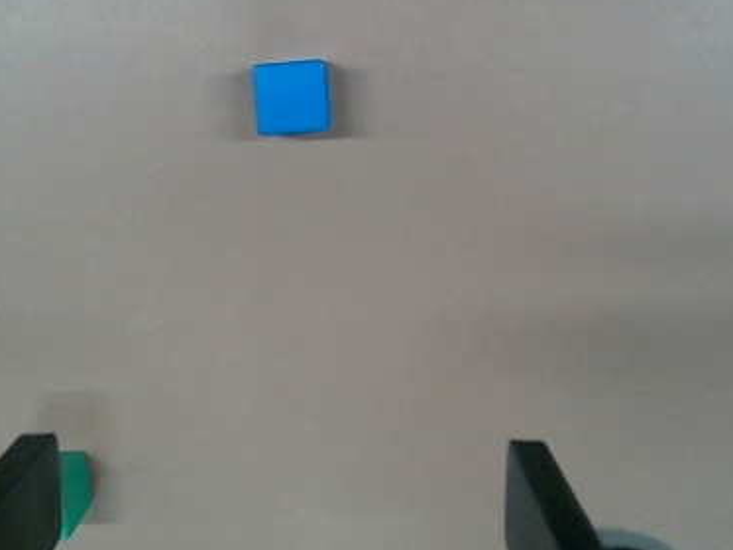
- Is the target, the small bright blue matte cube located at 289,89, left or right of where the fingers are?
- Left
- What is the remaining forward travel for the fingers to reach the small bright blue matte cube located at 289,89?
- 37.2 cm
